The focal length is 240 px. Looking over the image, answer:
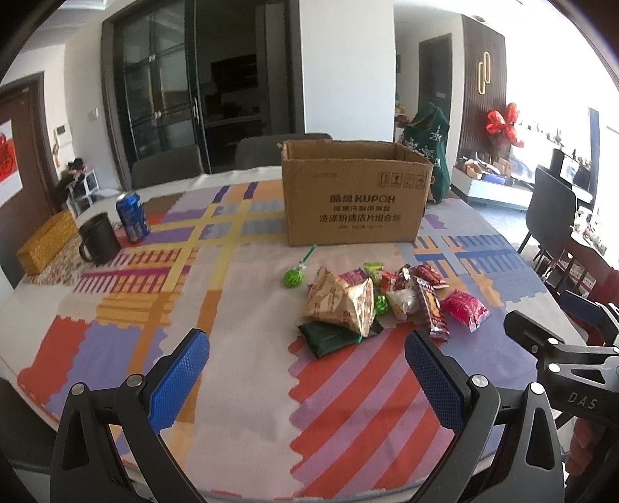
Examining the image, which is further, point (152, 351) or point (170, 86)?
point (170, 86)

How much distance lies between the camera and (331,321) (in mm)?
247

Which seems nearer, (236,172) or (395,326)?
(395,326)

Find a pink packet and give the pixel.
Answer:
(464, 309)

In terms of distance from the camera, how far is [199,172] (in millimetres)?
843

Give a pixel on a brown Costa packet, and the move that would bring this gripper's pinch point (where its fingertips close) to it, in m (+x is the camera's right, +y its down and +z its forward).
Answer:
(433, 309), offset (0.147, 0.019, 0.115)

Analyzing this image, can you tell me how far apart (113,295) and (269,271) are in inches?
11.09

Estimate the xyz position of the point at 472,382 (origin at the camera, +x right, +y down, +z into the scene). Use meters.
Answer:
(0.057, 0.041, 0.060)

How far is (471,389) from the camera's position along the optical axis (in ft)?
0.190

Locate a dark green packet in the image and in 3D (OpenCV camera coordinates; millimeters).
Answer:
(326,336), at (21, 77, 242)

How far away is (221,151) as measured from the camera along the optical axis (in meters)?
3.019

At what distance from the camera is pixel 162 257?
0.381 meters

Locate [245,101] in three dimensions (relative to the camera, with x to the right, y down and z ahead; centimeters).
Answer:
(-87.4, -232.5, 276.0)

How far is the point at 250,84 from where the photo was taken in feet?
8.554

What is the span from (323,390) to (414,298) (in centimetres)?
14.7

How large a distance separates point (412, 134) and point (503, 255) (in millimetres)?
328

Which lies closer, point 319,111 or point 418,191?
point 418,191

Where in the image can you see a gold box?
[47, 241]

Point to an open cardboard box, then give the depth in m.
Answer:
(356,193), 0.325 m

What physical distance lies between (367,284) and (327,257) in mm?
117

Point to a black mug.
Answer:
[98,240]

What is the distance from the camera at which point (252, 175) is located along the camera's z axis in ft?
2.343

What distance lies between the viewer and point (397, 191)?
322mm
